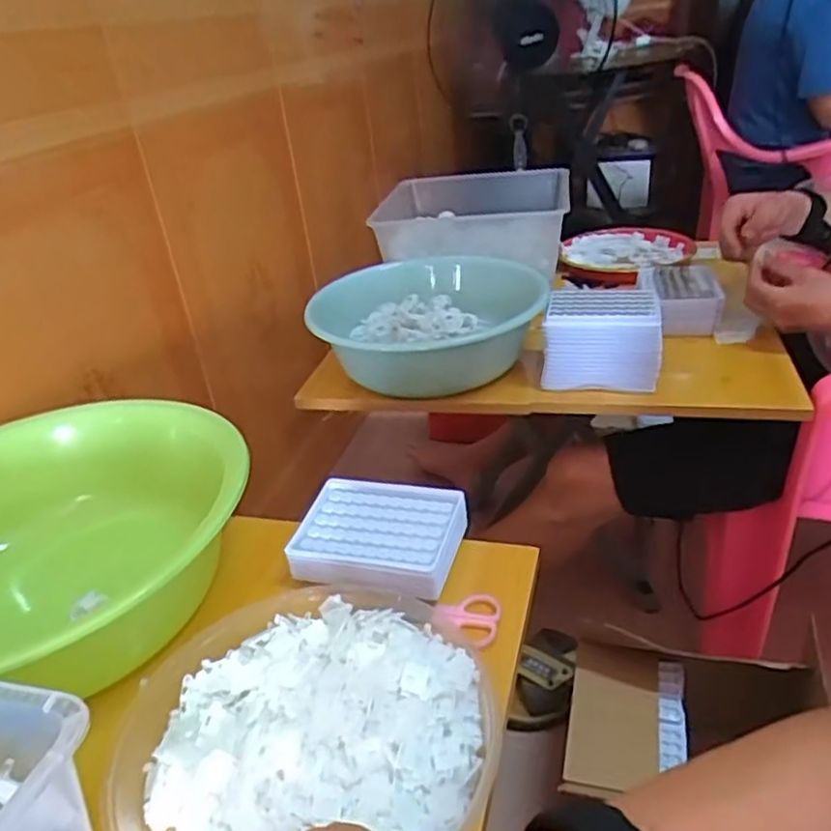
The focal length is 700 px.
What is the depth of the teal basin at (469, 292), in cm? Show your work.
Opposite edges: (304, 309), (545, 309)
True size: about 30.6 cm
Size in pixels = 545 - 304 = 241 px
Distance = focal length * true size / size in pixels = 700 * 30.6 / 241 = 88.9 cm
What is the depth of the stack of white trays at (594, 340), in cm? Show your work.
Opposite edges: (543, 339), (663, 339)
True size: about 13.9 cm
Size in pixels = 663 - 543 = 120 px
Distance = focal length * true size / size in pixels = 700 * 13.9 / 120 = 81.1 cm
